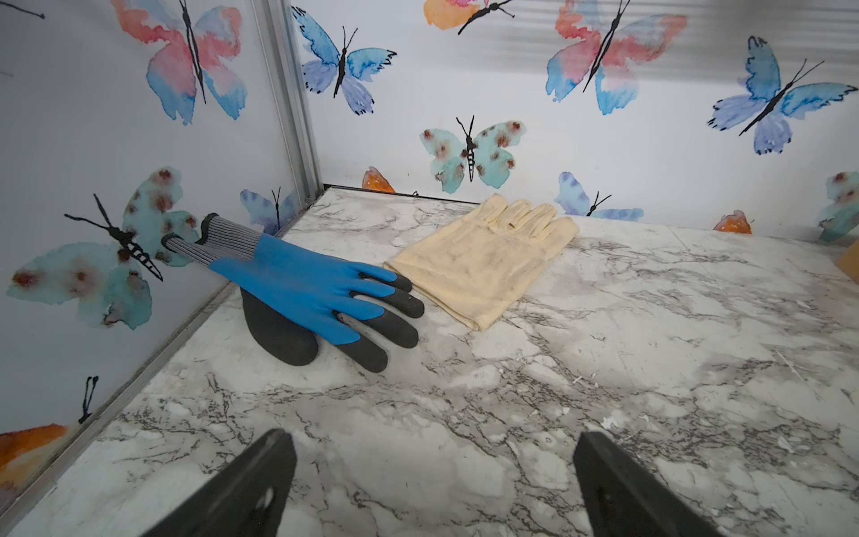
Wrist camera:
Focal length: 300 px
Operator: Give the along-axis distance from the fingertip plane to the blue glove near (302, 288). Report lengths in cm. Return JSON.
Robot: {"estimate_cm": 16.9}
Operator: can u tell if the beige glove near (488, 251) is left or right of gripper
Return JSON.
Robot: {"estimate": "right"}
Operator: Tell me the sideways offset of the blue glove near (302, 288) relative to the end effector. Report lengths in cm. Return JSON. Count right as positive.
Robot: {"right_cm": -11.6}
